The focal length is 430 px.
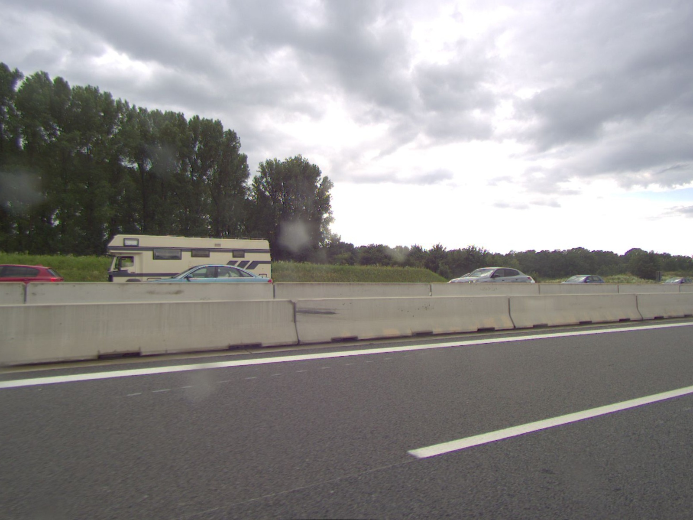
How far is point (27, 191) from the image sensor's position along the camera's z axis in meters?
77.5

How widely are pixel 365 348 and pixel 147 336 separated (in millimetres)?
3636

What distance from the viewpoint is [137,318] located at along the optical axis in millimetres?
6745

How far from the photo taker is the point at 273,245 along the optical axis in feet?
87.5

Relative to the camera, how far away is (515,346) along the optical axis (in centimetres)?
820

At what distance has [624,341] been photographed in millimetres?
9068

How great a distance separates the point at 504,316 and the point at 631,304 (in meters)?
6.07

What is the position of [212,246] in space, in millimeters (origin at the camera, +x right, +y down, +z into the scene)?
(-7893, -749, 24761)

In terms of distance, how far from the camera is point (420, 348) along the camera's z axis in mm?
8107

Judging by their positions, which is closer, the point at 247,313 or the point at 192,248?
the point at 247,313

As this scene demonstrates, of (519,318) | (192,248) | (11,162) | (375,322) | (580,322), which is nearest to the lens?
(375,322)

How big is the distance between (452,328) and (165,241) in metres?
18.5

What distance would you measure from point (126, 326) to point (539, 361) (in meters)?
6.66

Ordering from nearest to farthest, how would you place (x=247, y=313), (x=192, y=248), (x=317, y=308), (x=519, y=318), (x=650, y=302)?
1. (x=247, y=313)
2. (x=317, y=308)
3. (x=519, y=318)
4. (x=650, y=302)
5. (x=192, y=248)

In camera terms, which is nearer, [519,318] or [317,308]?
[317,308]

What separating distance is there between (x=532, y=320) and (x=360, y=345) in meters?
5.48

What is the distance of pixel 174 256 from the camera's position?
23596 millimetres

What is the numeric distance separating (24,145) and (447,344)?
314 ft

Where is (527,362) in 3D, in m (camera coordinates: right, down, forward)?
(2.87, 1.57, 6.85)

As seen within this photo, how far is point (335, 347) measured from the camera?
860 centimetres

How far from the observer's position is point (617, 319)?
517 inches

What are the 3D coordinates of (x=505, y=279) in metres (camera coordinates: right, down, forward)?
(6.51, 0.77, 17.70)

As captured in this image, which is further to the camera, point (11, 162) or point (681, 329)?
point (11, 162)
